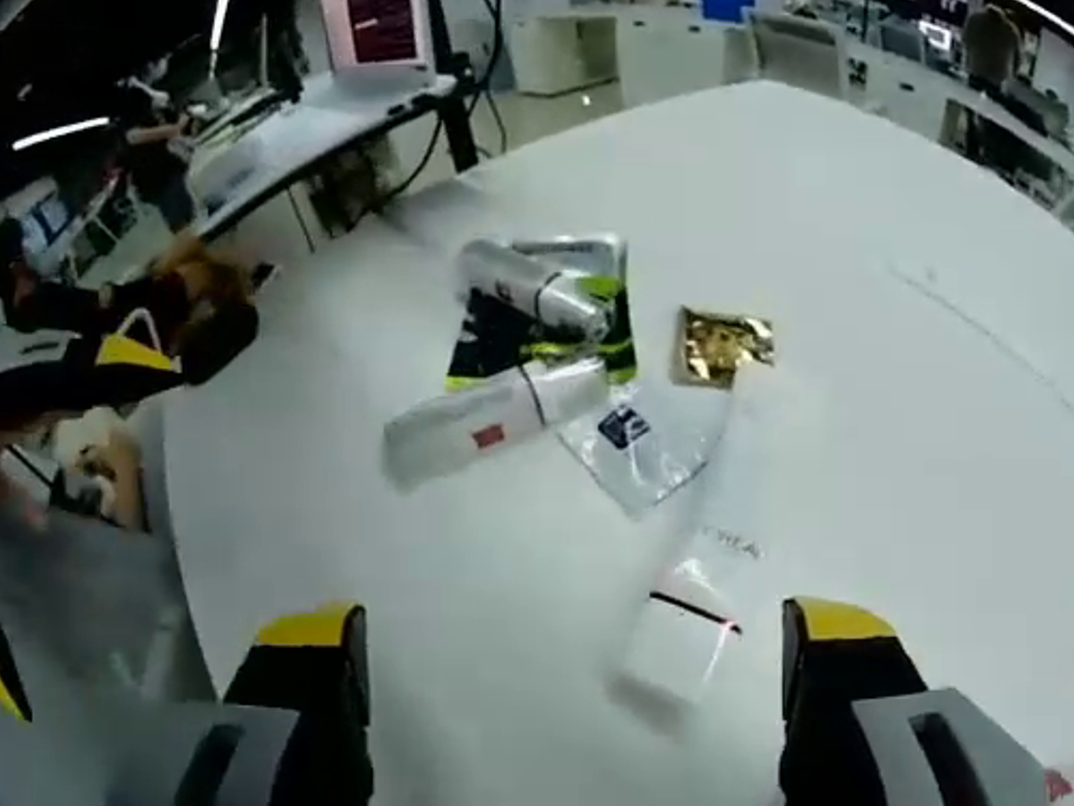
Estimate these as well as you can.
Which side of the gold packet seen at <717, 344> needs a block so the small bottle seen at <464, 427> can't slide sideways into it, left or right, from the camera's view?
left
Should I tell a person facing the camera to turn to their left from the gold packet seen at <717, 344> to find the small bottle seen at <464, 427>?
no
